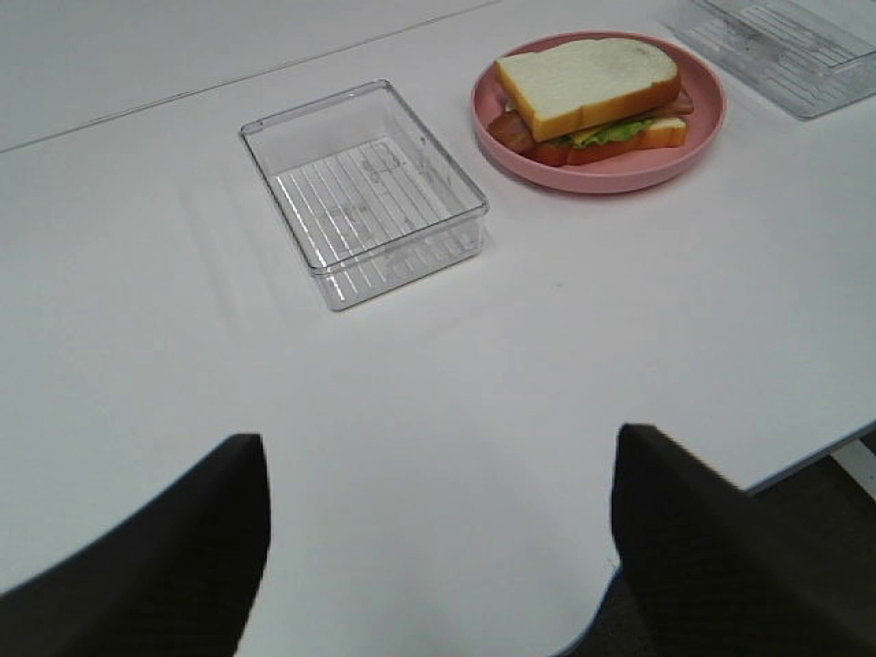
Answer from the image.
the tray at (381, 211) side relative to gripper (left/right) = left
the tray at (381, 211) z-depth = 0.543 metres
